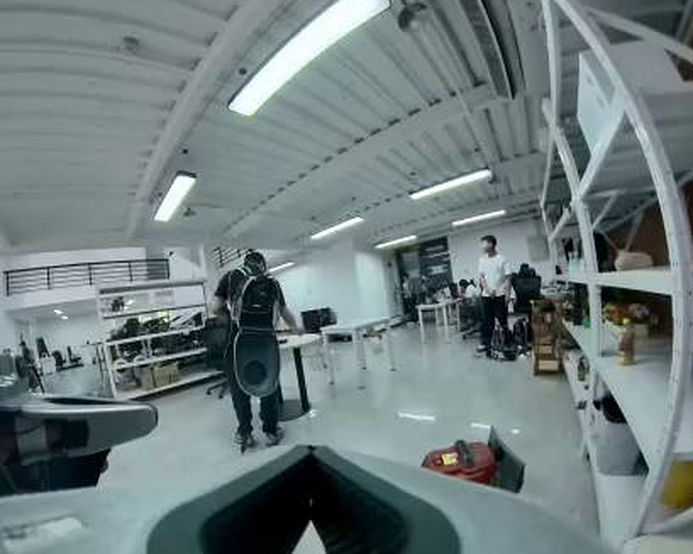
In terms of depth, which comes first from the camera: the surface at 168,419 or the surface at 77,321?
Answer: the surface at 168,419
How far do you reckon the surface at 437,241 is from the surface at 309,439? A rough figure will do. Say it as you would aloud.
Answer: four hundred ninety centimetres
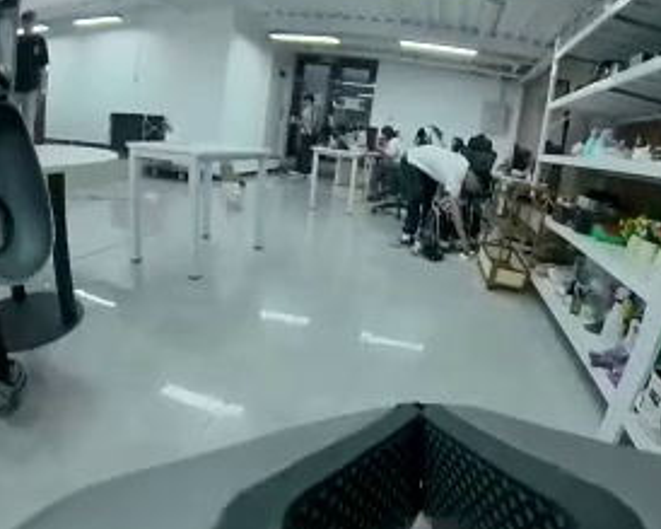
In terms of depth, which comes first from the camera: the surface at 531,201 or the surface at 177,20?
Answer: the surface at 531,201
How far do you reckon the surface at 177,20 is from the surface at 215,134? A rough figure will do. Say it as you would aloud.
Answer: one hundred ninety-four centimetres
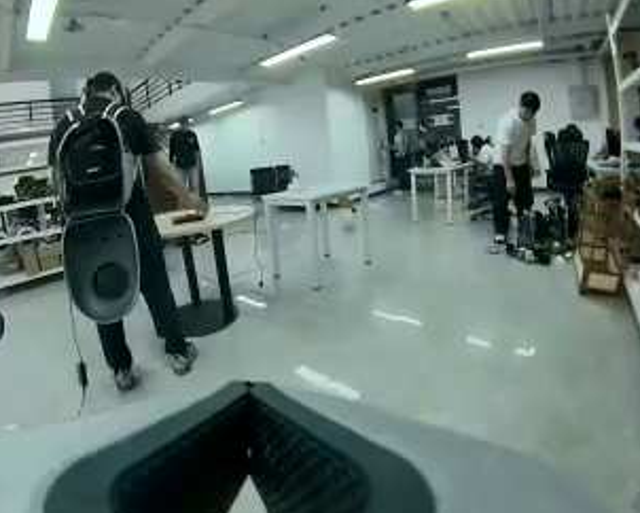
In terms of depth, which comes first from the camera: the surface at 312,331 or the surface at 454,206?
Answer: the surface at 312,331
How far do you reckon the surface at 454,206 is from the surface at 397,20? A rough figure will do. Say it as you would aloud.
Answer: three hundred one centimetres
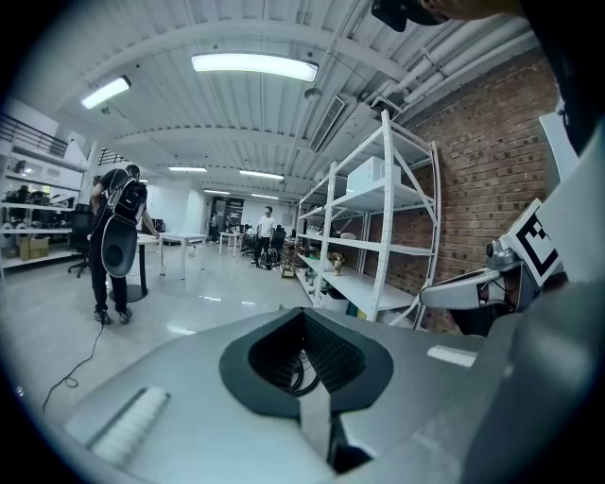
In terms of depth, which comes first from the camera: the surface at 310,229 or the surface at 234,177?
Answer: the surface at 310,229
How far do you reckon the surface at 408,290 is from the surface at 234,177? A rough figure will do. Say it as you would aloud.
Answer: five hundred sixty-one centimetres
